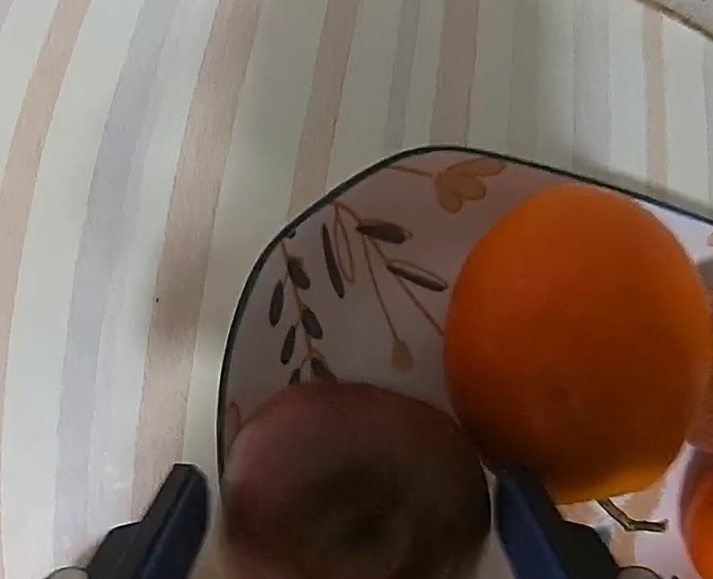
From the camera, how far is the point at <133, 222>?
~0.165 m
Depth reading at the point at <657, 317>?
~0.107 m
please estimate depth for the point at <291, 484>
~0.092 m
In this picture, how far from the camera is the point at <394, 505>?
~0.092 m
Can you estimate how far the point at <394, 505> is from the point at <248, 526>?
~0.028 m
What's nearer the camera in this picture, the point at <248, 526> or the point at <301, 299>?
the point at <248, 526>
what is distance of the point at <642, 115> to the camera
~0.203 m
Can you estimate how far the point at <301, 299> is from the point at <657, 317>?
~0.094 m
